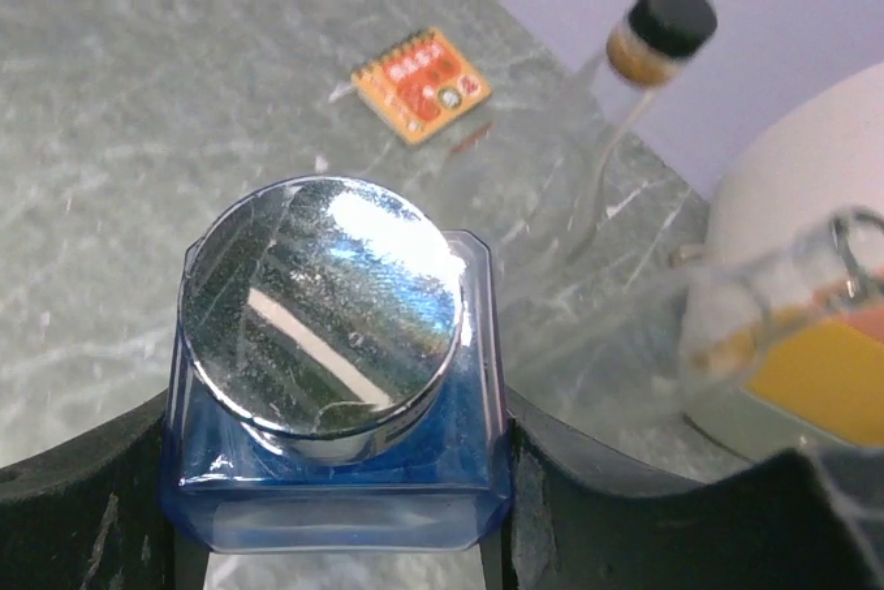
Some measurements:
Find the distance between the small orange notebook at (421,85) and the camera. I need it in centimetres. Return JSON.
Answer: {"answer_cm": 47.9}
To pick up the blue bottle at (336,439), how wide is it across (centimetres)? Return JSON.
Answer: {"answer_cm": 5.8}
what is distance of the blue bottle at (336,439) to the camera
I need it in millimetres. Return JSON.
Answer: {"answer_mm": 74}
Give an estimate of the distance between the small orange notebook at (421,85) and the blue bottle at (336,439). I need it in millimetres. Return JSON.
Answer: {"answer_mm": 457}
